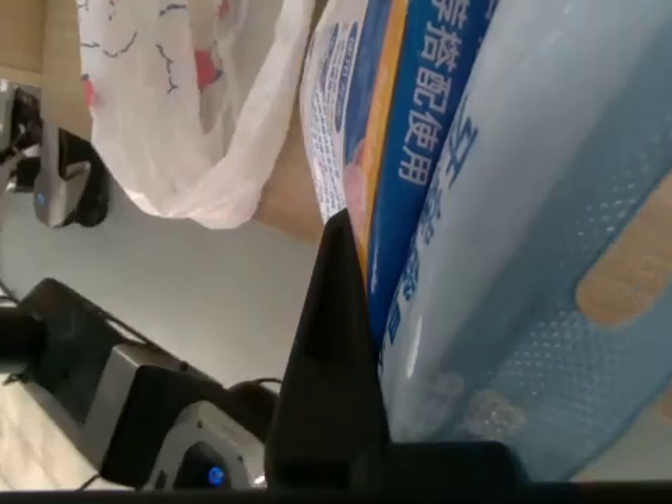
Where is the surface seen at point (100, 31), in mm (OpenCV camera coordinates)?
(-192, -180, 366)

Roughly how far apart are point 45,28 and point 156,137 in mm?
465

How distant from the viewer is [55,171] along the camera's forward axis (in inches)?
66.25

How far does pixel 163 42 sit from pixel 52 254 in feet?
7.137

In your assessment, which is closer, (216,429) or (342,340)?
(342,340)

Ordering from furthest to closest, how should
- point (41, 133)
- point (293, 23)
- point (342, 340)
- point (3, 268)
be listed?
point (3, 268) → point (41, 133) → point (293, 23) → point (342, 340)

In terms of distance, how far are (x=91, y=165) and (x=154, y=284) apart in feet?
1.767

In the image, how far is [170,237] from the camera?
5.501 ft

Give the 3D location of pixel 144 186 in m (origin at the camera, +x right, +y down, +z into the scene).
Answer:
(-0.158, -0.054, 0.375)

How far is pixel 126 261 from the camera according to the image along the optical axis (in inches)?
72.59

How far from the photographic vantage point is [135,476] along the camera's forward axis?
1.616 ft

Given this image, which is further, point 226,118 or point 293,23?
point 226,118

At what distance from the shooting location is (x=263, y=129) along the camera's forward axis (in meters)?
0.363

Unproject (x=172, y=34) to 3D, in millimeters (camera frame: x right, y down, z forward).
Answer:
(-153, -205, 423)

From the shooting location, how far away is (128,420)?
1.602 feet

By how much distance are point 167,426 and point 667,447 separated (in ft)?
3.154

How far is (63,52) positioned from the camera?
66.5 centimetres

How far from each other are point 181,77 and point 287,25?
6.47 inches

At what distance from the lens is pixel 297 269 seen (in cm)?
135.2

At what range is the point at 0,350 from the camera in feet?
1.722

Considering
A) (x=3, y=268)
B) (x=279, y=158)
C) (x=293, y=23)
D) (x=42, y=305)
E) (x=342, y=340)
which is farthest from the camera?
(x=3, y=268)

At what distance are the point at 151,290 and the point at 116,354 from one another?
1.328 m

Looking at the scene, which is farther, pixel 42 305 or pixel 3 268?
pixel 3 268
